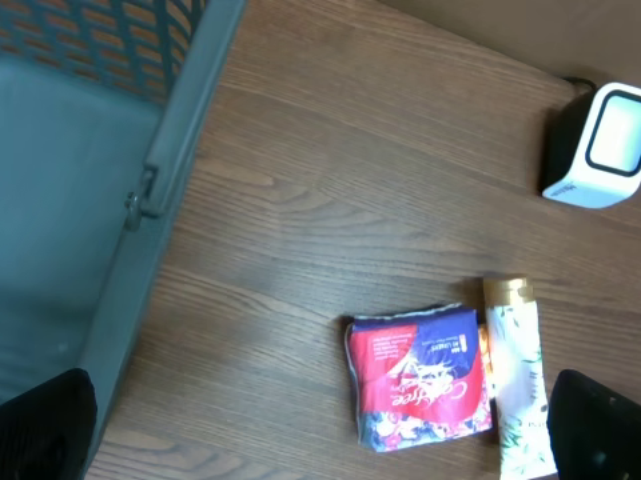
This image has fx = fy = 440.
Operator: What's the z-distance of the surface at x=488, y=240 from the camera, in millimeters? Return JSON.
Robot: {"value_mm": 510}
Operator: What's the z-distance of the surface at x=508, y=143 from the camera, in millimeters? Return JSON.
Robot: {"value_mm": 532}
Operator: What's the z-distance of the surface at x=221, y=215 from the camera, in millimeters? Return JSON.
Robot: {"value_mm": 453}
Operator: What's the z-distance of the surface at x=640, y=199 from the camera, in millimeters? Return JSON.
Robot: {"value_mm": 560}
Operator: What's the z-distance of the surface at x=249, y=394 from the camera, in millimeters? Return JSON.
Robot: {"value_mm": 436}
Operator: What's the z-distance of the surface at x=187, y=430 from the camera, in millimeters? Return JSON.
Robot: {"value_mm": 420}
